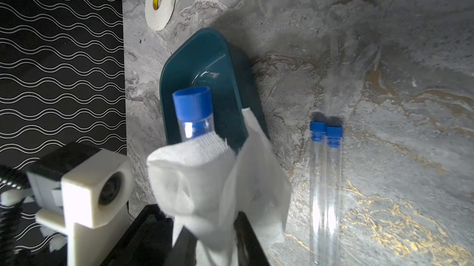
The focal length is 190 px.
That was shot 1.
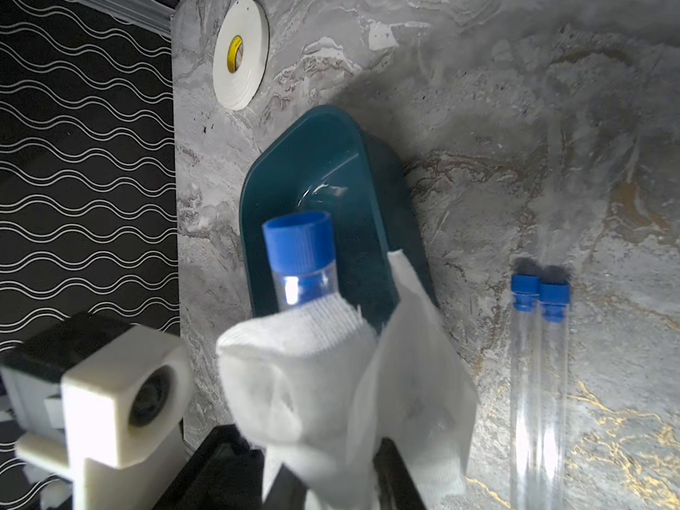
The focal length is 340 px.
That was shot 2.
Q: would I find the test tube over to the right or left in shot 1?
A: right
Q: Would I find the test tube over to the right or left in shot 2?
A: right
